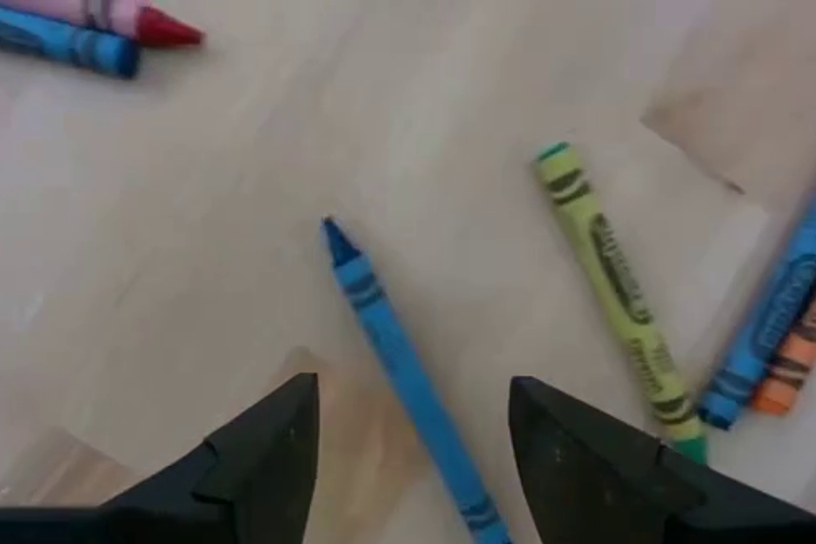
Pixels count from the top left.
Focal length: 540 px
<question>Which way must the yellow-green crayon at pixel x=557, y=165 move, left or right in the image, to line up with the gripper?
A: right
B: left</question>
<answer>B: left</answer>
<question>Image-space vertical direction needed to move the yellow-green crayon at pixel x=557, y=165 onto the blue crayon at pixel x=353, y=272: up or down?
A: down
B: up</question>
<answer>A: down</answer>
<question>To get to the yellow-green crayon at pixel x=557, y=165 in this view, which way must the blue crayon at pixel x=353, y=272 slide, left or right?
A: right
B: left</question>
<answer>A: right</answer>
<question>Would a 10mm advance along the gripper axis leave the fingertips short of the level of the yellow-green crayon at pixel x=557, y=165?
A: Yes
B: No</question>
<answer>A: Yes</answer>
